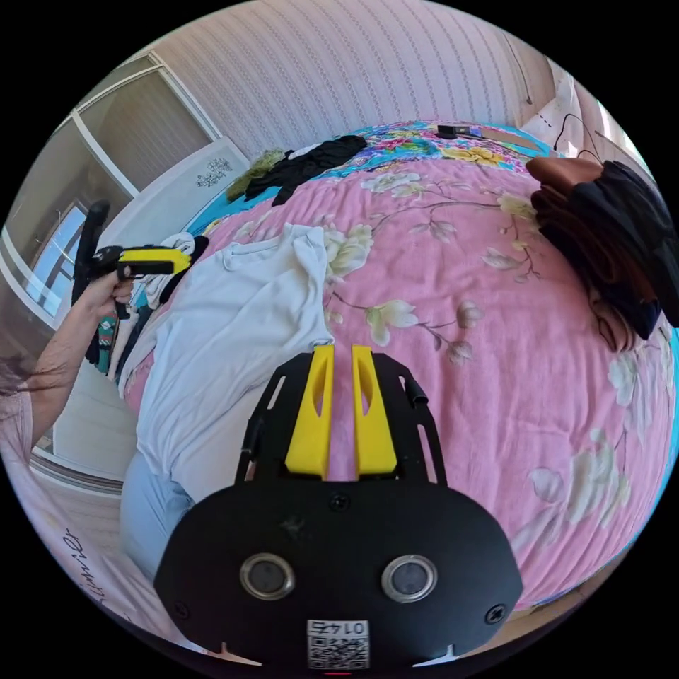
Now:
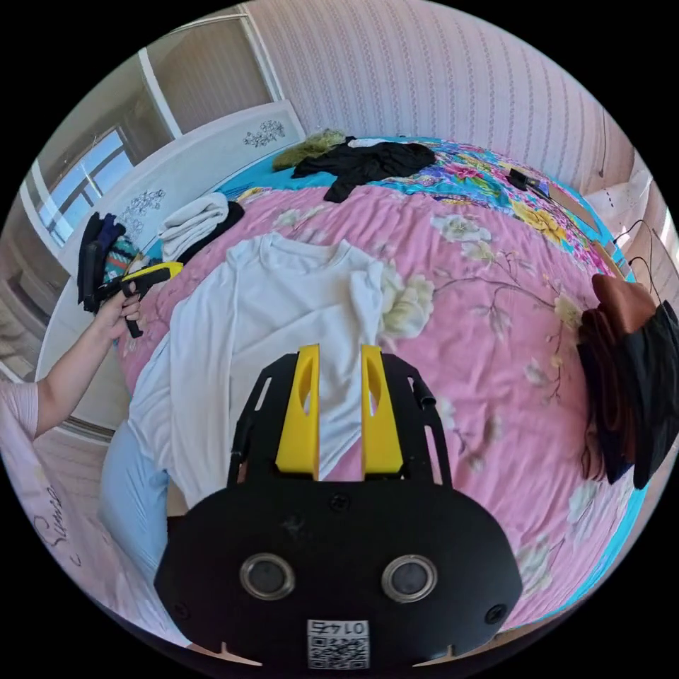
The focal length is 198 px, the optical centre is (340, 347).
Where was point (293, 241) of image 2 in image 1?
[250, 244]
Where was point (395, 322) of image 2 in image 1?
[340, 263]
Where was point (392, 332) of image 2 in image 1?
[339, 272]
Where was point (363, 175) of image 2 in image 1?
[302, 176]
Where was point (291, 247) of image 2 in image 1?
[249, 248]
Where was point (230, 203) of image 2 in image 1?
[196, 237]
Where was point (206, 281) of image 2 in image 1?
[184, 299]
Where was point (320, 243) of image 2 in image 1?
[272, 236]
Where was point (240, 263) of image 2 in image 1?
[209, 275]
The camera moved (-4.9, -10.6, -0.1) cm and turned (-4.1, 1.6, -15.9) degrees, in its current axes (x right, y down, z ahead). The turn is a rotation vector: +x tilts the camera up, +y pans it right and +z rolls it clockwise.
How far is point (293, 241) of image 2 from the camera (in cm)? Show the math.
Same point in image 1: (250, 244)
Lens distortion: too large to triangulate
Estimated depth ~ 41.1 cm
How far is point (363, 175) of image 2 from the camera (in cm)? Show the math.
Same point in image 1: (302, 176)
Lens distortion: too large to triangulate
Estimated depth ~ 50.8 cm
